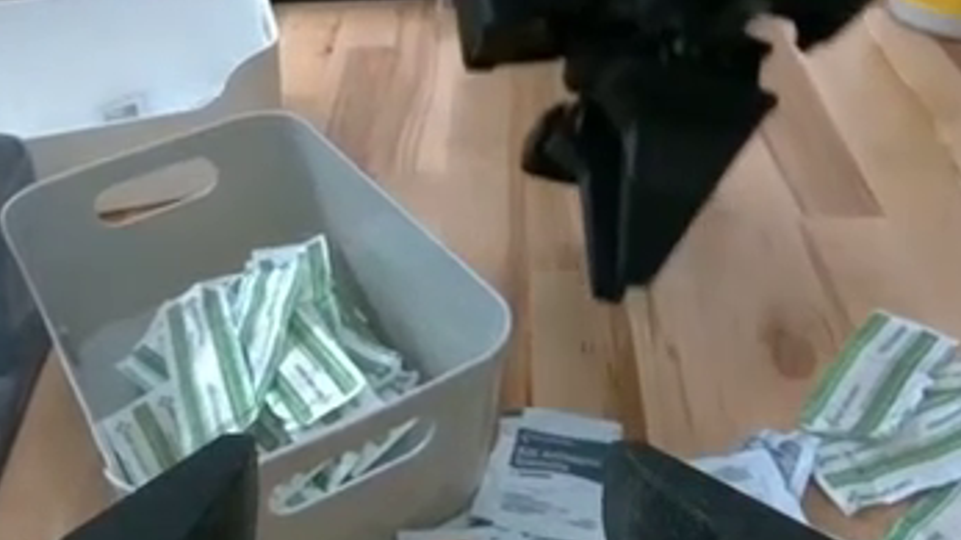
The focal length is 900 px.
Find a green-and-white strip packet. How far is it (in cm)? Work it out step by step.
Position in the image: (865, 400)
Opposite edges: (839, 358), (912, 408)
Size in pixels = √((912 − 839)² + (408 − 358)²) = 88 px
Actual size ≈ 3.3 cm
Distance from the camera = focal length × actual size ÷ size in pixels = 900 × 3.3 ÷ 88 = 33.8 cm
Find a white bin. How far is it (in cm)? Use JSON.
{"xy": [95, 67], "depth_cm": 57.2}
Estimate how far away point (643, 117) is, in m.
0.32
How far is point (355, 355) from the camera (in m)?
0.36
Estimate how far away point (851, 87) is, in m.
0.54
